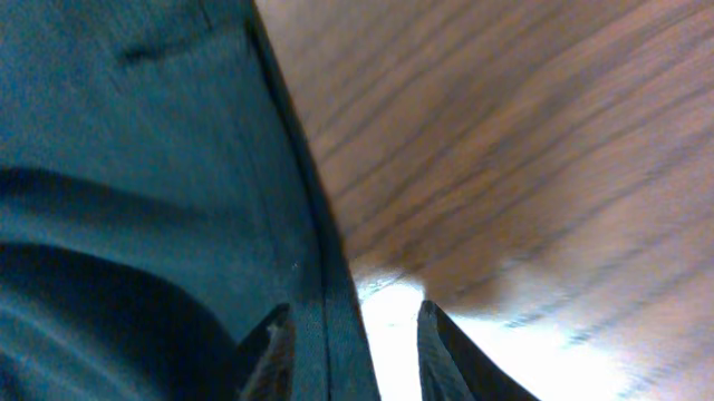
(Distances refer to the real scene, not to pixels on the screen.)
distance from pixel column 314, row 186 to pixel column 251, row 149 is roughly 22 mm
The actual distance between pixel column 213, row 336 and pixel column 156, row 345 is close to 27 mm.
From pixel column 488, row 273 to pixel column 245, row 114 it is 80 mm.
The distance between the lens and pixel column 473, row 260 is 94 mm.
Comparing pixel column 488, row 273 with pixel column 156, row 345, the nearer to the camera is pixel column 488, row 273.
